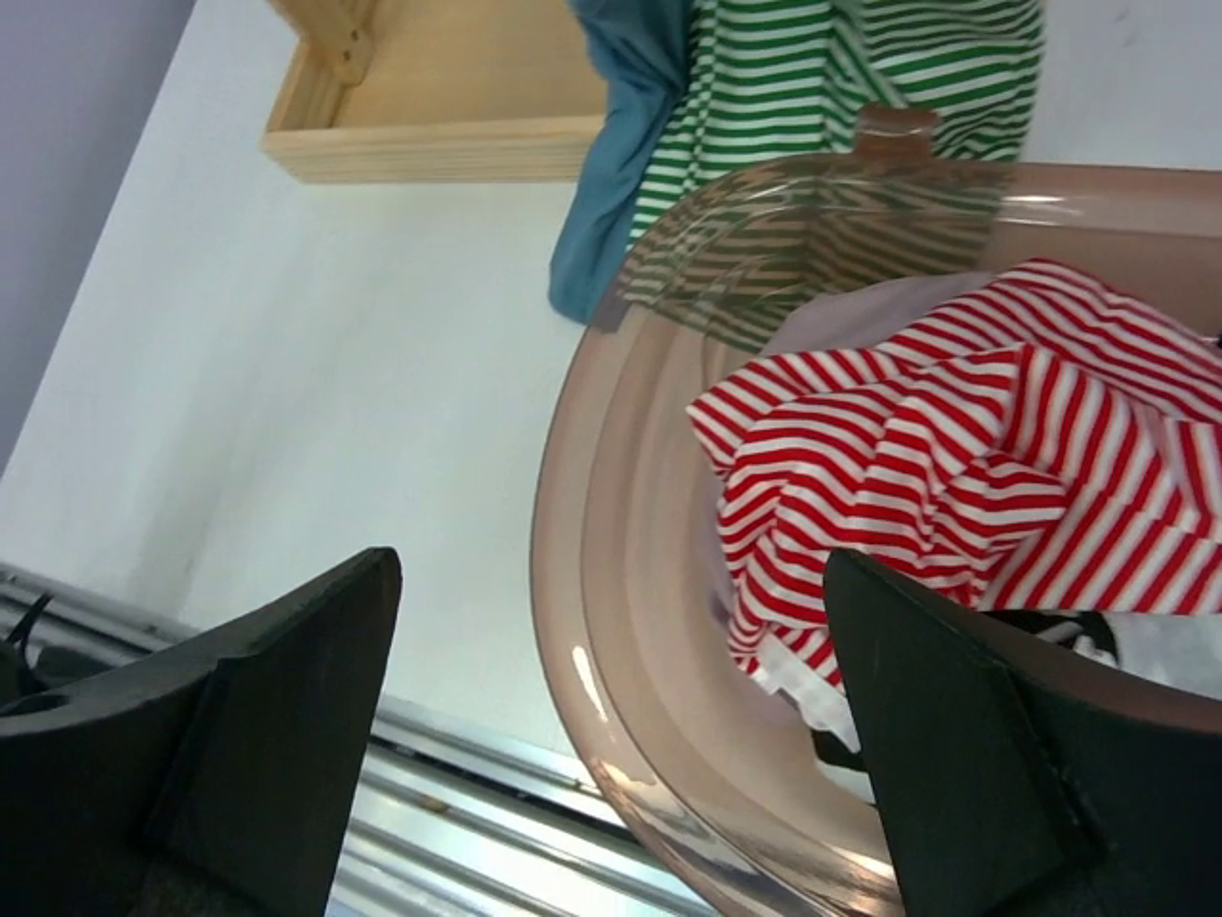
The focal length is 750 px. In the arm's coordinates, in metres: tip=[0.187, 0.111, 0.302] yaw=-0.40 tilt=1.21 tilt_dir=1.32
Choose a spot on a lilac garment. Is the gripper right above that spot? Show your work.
Lilac garment: pixel (850, 319)
Going straight down, the gripper lands at: (762, 632)
Error right in the picture ~ 0.041 m
Error up in the picture ~ 0.163 m
Picture right, in the arm's axes = (cos(yaw), sin(yaw)) = (cos(-0.40), sin(-0.40)) = (0.921, -0.389)
Picture up, in the arm's axes = (-sin(yaw), cos(yaw)) = (0.389, 0.921)
Move = error right * picture right + error up * picture up = 0.041 * (0.921, -0.389) + 0.163 * (0.389, 0.921) = (0.101, 0.134) m
Goal = tip + move = (0.187, 0.111) + (0.101, 0.134) = (0.288, 0.245) m
Distance to move = sqrt(0.101**2 + 0.134**2) = 0.168 m
Lined up (within 0.02 m)? 0.168 >= 0.02, so no
